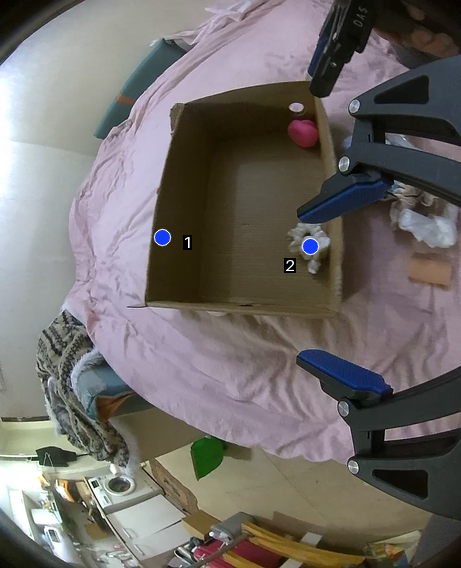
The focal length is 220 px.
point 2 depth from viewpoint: 232mm.
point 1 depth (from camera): 229mm.
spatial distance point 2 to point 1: 165mm.
